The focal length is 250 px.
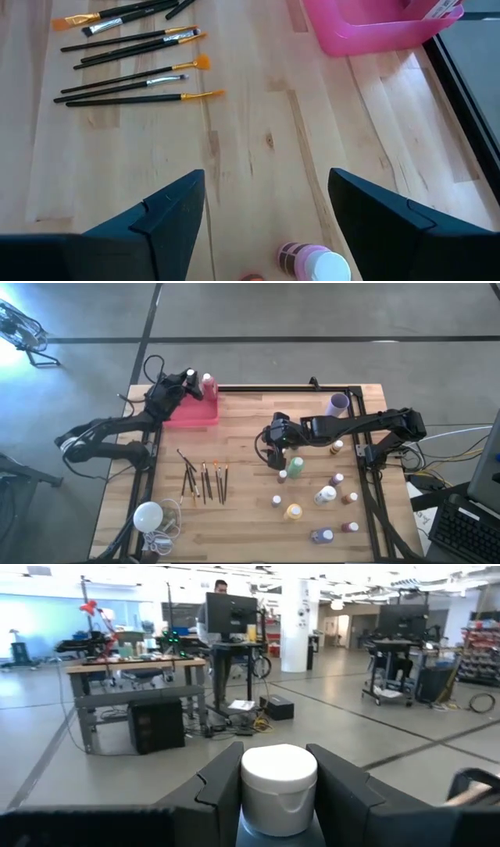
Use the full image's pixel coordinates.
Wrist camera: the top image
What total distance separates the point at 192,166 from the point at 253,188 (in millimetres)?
74

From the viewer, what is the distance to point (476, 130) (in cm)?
33.3

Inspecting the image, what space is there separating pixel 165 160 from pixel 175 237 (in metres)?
0.224

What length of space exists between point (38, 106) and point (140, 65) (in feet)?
0.398

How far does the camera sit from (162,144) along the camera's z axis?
290mm

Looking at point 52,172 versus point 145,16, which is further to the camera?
point 145,16

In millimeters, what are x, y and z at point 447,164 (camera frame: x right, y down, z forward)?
(258, 35, 326)

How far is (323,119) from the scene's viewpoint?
1.076 feet

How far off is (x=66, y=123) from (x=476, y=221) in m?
0.495

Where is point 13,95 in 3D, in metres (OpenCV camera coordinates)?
(-0.268, -0.048, 0.287)

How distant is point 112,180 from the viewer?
26.9cm

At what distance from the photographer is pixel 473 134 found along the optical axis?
338mm

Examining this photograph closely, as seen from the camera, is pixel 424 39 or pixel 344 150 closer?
pixel 344 150

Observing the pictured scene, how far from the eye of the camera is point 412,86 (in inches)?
14.39

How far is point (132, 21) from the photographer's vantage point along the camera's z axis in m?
0.345

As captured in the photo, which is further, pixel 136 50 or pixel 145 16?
pixel 145 16

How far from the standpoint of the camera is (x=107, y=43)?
0.325 m
